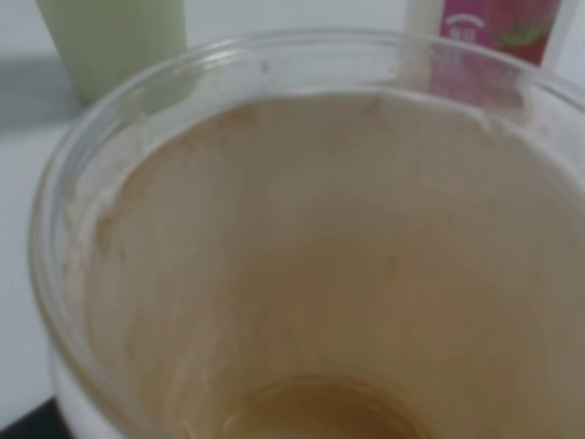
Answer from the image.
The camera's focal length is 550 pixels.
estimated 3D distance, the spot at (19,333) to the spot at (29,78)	12.6 cm
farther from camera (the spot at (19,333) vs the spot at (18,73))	The spot at (18,73)
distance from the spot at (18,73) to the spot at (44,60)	1.3 cm
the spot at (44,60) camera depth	23.2 cm
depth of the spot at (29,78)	22.0 cm
